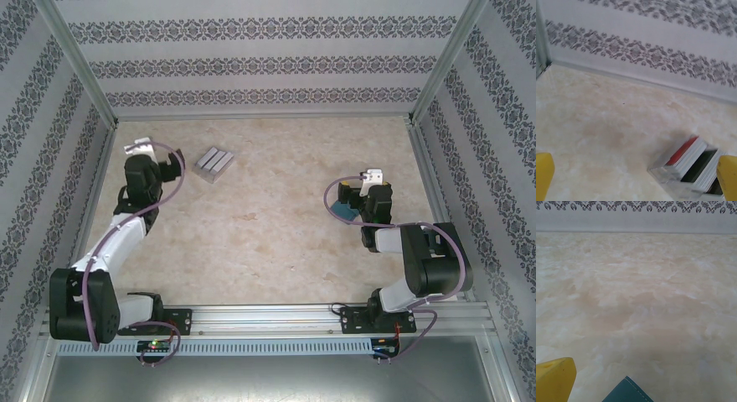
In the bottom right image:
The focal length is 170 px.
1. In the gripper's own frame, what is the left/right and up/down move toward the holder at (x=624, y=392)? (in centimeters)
left: 2.8, down: 6.0
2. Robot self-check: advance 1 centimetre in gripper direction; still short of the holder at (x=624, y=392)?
Yes
